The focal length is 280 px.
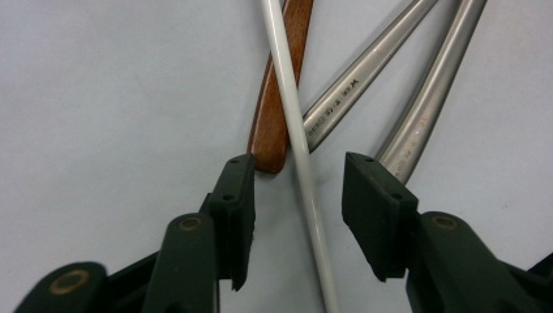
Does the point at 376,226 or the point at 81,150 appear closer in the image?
the point at 376,226

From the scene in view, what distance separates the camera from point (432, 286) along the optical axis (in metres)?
0.06

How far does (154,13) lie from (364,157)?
9.6cm

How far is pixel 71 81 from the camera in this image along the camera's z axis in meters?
0.11

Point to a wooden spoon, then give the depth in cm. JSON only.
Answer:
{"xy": [274, 111], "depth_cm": 11.3}

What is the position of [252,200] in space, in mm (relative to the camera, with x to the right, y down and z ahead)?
(-7, 13, 86)

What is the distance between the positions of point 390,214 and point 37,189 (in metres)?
0.13

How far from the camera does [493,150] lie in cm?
13.1

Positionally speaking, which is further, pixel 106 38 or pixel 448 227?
pixel 106 38

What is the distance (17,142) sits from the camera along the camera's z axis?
0.11 metres

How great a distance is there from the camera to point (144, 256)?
0.384 feet

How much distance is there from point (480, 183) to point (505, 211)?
0.065 feet

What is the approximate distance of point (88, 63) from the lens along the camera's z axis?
4.27 inches

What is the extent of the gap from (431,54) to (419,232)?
91 mm

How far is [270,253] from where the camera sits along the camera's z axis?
4.85 inches

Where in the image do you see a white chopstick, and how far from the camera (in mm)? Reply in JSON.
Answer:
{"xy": [296, 131], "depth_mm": 111}

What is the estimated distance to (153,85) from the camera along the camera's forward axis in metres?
0.11

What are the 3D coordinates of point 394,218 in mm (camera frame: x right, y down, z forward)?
(29, 15, 70)

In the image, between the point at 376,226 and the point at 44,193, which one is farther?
the point at 44,193
